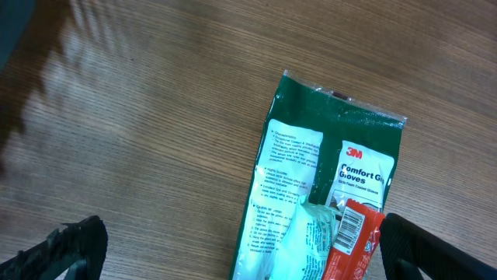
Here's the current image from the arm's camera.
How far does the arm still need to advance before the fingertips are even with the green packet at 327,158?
Approx. 12.9 centimeters.
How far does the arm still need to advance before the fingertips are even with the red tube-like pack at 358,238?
Approx. 6.6 centimeters.
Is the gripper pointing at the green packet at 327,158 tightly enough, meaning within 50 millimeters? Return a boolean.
false
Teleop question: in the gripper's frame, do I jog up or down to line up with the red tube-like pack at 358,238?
Down.
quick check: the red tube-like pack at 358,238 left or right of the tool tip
Right!
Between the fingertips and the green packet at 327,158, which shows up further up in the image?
The green packet at 327,158.
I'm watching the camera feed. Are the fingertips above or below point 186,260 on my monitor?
Above.
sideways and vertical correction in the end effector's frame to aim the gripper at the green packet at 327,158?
Right by 7.2 centimeters; down by 4.4 centimeters.
